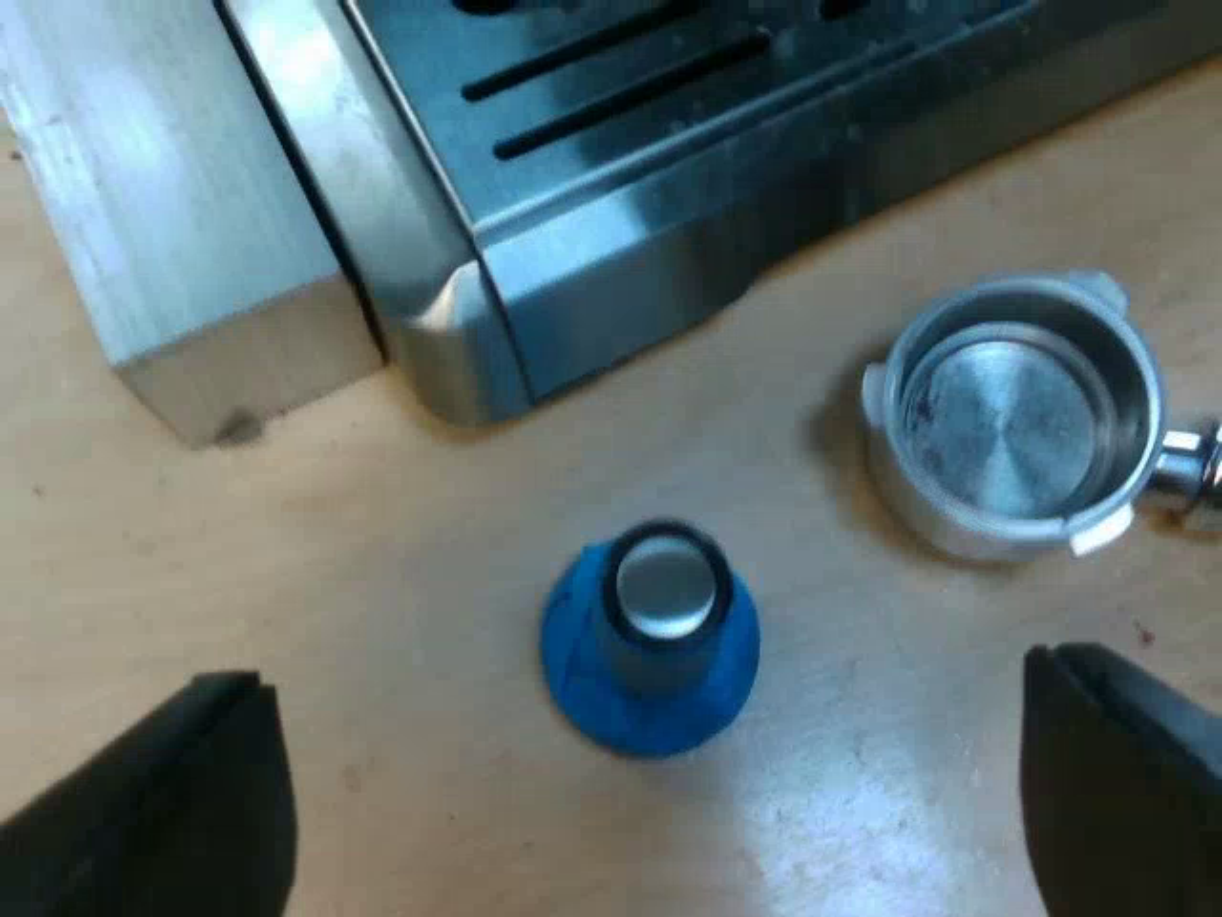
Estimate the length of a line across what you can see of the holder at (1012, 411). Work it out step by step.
Real size ~ 6.1 cm
Opposite edges: (869, 430), (1164, 406)
Size in pixels = sqrt((1164 - 869)**2 + (430 - 406)**2) = 296 px
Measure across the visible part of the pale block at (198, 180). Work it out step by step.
Real size ~ 5.0 cm
Opposite edges: (61, 249), (278, 141)
Size in pixels = sqrt((278 - 61)**2 + (249 - 141)**2) = 242 px
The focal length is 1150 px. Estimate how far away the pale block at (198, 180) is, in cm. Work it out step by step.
Distance = focal length * real size / size in pixels = 1150 * 5.0 / 242 = 23.8 cm
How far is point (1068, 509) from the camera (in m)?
0.253
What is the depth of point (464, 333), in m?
0.244
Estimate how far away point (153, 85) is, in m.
0.253
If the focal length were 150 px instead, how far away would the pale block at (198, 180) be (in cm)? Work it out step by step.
Distance = focal length * real size / size in pixels = 150 * 5.0 / 242 = 3.1 cm
